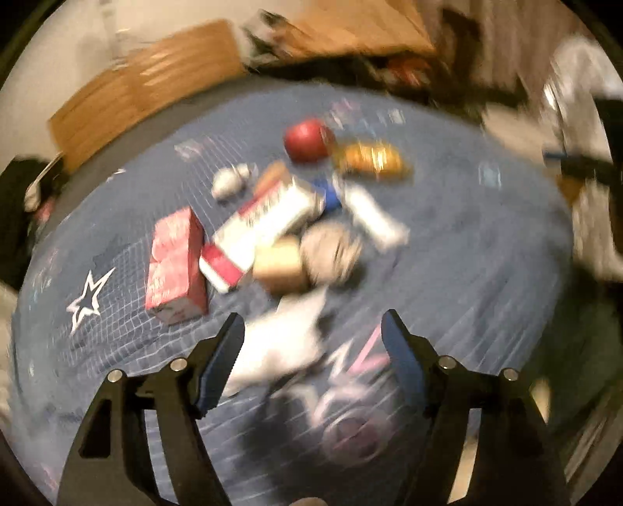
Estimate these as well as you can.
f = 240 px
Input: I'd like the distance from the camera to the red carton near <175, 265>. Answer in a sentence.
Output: Relative to the camera, the red carton near <175, 265> sits at a depth of 8.4 in.
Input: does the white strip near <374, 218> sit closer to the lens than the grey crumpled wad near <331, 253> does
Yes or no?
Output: No
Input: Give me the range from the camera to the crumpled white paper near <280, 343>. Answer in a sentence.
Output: The distance from the camera to the crumpled white paper near <280, 343> is 6.4 in.
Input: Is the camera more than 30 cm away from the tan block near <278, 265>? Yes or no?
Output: No
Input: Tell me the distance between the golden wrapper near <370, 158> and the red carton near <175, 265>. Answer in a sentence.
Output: The estimated distance from the red carton near <175, 265> to the golden wrapper near <370, 158> is 10.1 in.
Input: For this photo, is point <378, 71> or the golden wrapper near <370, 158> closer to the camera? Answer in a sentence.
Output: Comparing point <378, 71> and the golden wrapper near <370, 158>, the smaller distance from the camera belongs to the golden wrapper near <370, 158>.
